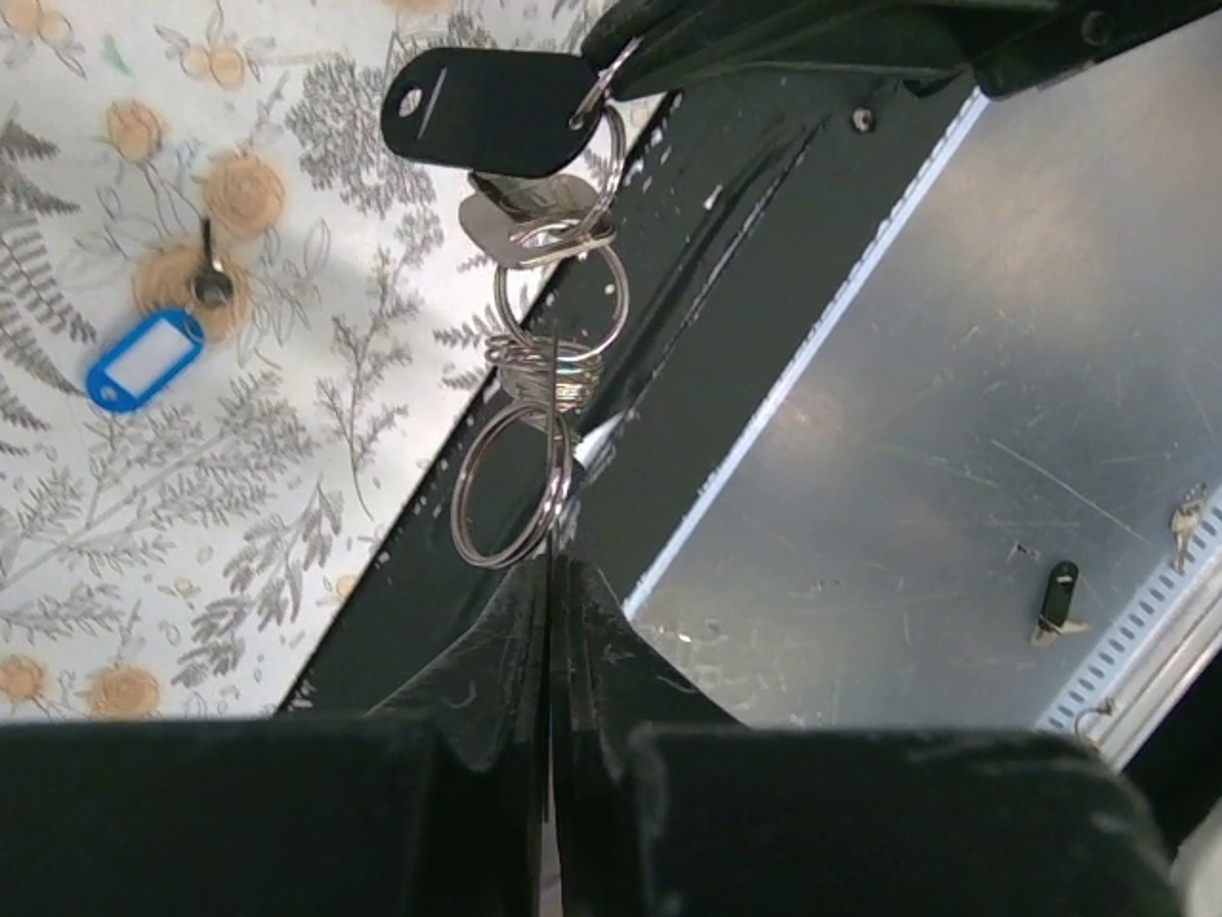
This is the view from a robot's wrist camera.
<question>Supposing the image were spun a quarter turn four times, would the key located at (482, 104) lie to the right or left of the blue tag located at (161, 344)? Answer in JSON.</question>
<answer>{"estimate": "right"}</answer>
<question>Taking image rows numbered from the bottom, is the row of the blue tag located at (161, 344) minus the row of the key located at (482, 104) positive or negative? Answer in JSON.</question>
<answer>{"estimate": "negative"}</answer>
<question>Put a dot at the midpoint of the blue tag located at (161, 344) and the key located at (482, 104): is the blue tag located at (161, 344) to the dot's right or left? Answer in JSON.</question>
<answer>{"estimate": "left"}</answer>
